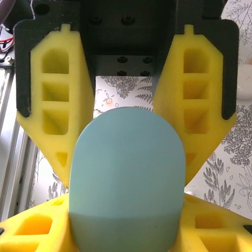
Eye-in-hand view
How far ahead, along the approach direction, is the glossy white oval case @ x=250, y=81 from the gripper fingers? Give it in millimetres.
It's 194mm.
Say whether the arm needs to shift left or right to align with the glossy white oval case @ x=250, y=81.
Right, judging by the image.
